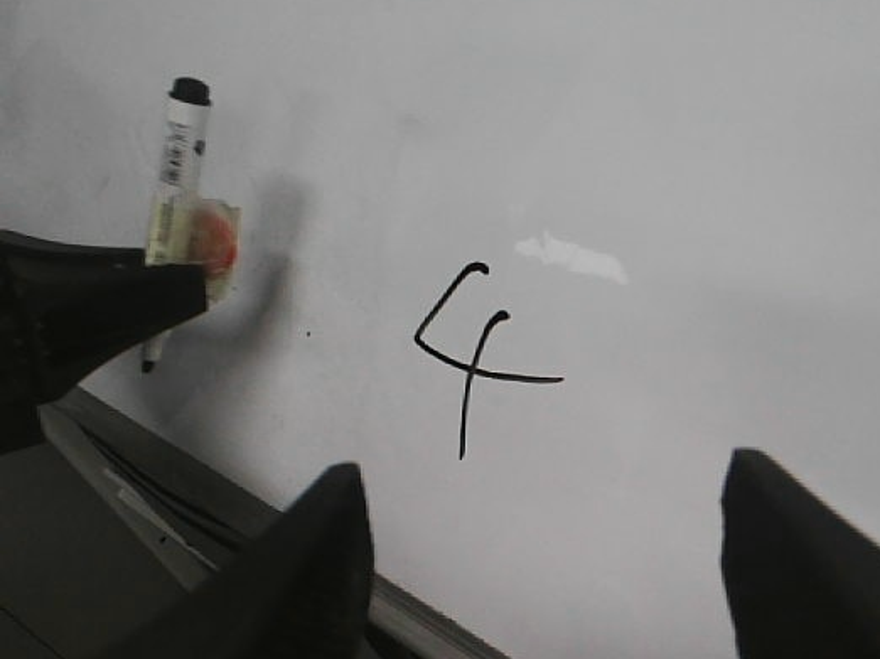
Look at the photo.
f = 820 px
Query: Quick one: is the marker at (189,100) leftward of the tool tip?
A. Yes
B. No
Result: A.
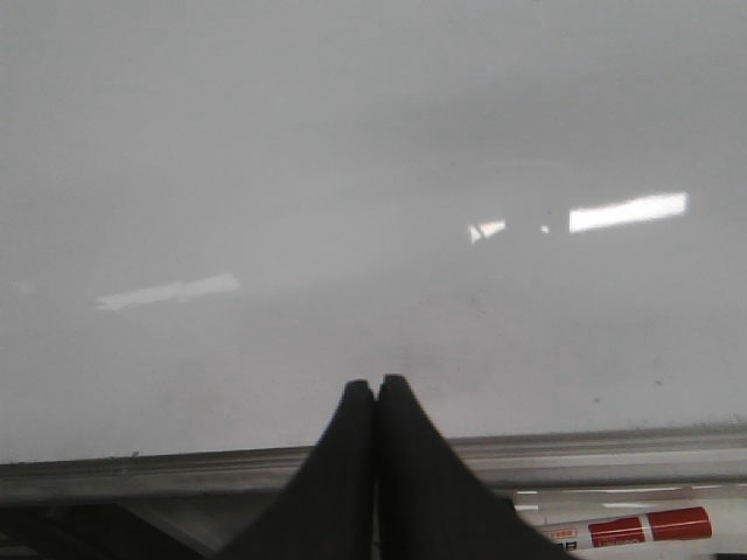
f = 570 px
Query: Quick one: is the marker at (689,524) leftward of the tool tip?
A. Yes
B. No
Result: B.
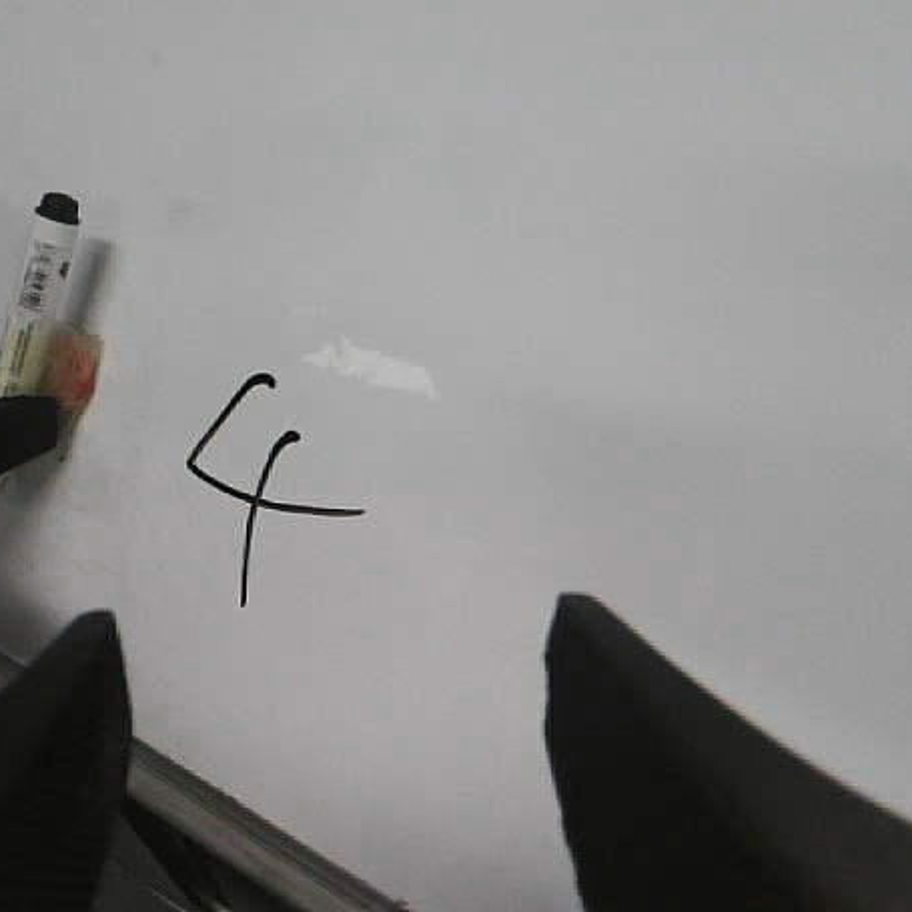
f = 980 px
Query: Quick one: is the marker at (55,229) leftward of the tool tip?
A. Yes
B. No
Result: A.
